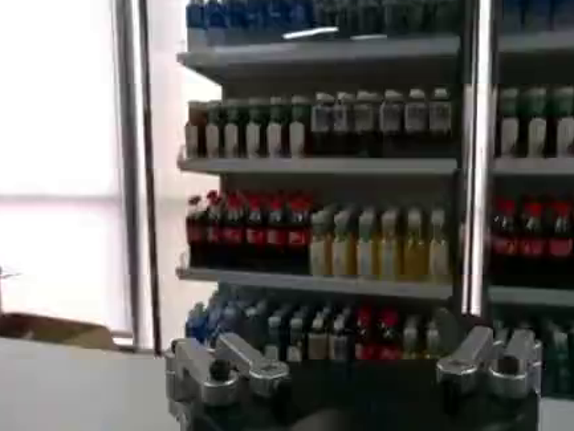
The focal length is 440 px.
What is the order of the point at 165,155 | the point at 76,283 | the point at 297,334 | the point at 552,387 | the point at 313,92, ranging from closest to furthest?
the point at 552,387 < the point at 297,334 < the point at 313,92 < the point at 165,155 < the point at 76,283

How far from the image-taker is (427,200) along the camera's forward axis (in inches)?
60.34

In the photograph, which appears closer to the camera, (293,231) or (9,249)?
(293,231)

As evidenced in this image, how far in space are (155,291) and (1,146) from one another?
175.5 cm

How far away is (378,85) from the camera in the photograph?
1515 mm

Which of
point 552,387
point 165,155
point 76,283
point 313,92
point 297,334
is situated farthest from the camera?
point 76,283

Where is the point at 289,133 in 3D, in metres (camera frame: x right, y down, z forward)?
(0.013, -0.253, 1.377)

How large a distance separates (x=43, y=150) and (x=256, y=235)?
1686mm

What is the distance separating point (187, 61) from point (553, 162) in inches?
46.84

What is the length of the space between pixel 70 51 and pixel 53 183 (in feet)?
2.27

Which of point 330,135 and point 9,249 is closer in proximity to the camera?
point 330,135

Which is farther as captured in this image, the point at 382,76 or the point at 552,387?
the point at 382,76

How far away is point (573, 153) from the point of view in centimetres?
112.9

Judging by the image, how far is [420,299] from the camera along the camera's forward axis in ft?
4.56

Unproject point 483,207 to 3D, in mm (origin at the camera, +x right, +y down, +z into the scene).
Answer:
(492, -20, 1053)

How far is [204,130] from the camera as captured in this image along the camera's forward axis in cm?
148.0

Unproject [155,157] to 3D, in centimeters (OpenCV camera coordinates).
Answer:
(-62.8, -28.1, 223.3)

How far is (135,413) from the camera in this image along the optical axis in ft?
1.66

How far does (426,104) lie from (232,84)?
80.5 centimetres

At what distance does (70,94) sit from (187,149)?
49.44 inches

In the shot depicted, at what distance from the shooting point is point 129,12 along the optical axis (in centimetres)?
221.0

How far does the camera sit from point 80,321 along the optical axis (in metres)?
2.49

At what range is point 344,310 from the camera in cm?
143.9
